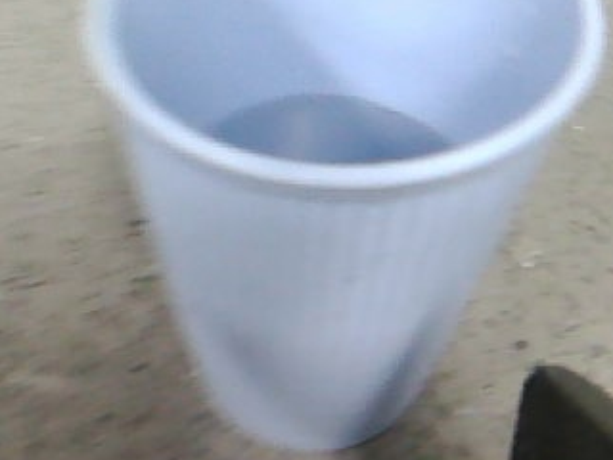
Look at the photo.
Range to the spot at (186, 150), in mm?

133

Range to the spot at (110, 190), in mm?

268

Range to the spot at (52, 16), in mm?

319

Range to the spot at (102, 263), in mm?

251

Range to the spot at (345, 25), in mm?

196

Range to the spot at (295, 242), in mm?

143

